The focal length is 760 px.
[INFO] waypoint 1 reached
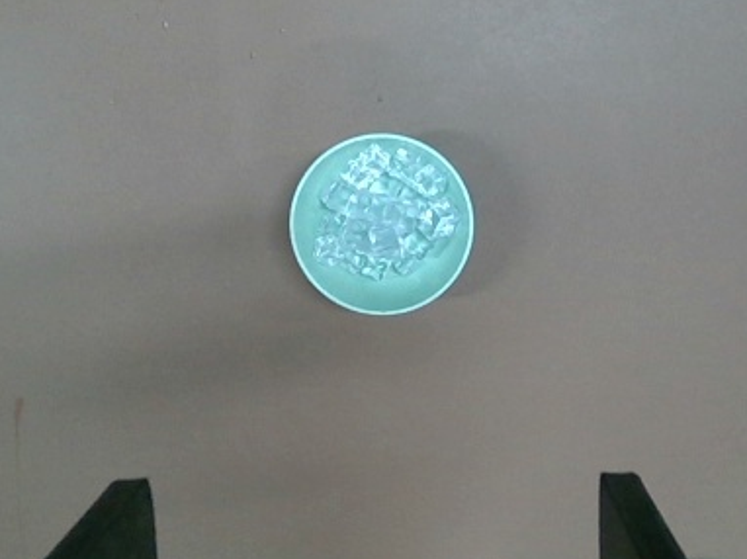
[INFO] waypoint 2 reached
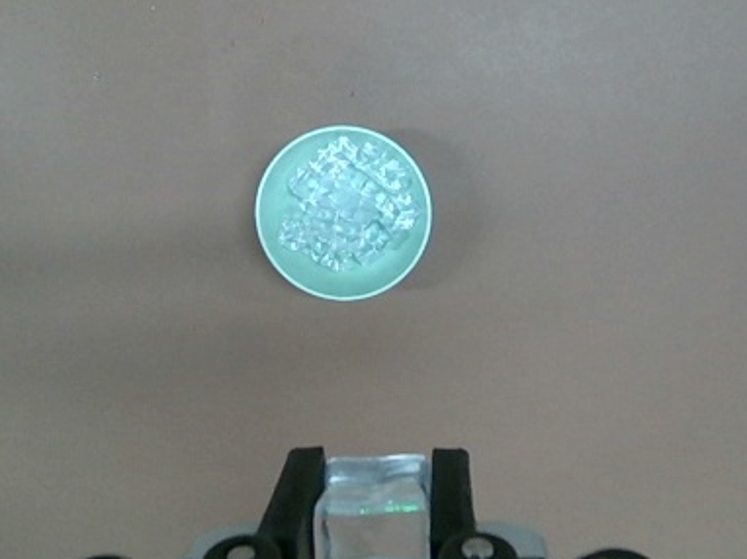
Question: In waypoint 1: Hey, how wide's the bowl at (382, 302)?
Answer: About 5.3 inches

